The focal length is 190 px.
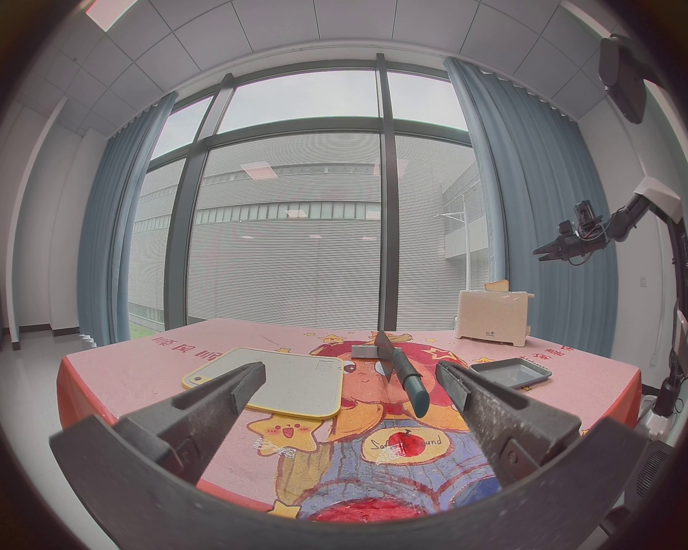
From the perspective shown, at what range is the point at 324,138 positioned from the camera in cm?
112.9

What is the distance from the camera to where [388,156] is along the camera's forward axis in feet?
3.16

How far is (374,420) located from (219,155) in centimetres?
182.5

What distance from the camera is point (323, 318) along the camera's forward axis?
1.08 metres

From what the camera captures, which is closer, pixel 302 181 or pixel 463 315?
pixel 463 315

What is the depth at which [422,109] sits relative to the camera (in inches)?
42.45

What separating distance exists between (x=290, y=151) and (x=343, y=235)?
2.365 ft

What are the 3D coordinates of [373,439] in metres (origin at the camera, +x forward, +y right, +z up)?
(0.165, 0.033, -0.186)

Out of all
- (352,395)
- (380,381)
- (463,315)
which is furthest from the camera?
(463,315)

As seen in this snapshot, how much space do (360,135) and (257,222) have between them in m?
0.92

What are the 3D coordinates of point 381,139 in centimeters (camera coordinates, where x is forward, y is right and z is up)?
(106.2, 24.1, 87.9)

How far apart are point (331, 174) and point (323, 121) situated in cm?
41.4

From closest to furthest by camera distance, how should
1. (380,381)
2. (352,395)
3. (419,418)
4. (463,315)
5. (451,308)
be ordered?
(419,418) → (352,395) → (380,381) → (463,315) → (451,308)

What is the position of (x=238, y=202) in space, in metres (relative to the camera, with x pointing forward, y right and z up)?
(1.147, -0.733, 0.489)

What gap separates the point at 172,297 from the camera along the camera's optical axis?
102.2 cm

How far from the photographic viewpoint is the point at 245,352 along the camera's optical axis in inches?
14.90

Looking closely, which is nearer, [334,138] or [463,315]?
[463,315]

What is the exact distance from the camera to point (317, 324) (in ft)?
3.54

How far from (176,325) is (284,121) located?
1.65m

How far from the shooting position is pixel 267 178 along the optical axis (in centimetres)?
113.9

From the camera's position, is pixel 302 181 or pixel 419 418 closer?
pixel 419 418

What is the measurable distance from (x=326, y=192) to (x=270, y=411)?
3.737 ft

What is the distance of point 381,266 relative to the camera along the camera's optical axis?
1.03m
